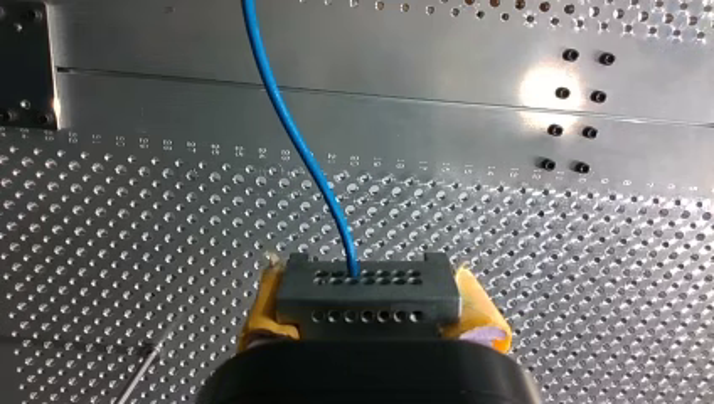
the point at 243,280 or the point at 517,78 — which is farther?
the point at 243,280

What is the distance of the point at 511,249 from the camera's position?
466 millimetres

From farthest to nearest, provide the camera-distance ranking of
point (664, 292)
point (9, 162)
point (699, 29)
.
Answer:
point (664, 292) > point (9, 162) > point (699, 29)

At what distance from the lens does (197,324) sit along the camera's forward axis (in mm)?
487

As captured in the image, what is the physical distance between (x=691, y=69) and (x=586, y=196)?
0.129 meters

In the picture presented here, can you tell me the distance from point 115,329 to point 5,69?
0.245 meters

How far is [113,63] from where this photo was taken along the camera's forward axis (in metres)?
0.412

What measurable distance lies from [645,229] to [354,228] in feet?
0.863

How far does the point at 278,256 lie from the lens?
46.3 centimetres

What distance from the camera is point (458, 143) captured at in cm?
43.5

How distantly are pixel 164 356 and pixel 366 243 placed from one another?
0.229 m

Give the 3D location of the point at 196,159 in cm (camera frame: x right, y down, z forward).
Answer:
(-14.0, -4.9, 43.7)

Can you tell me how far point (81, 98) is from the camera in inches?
16.56

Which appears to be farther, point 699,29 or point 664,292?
point 664,292

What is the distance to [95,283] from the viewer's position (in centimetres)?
47.6

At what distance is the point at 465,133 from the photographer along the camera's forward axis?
43.2 cm

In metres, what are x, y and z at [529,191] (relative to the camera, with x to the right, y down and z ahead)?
(0.150, -0.022, 0.448)

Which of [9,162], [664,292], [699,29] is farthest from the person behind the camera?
[664,292]

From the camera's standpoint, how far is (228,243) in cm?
46.1

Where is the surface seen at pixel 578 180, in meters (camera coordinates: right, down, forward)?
(0.192, -0.031, 0.445)

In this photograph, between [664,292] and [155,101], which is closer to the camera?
[155,101]

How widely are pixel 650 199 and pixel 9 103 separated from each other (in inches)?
21.77

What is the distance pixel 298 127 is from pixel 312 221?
8.5cm
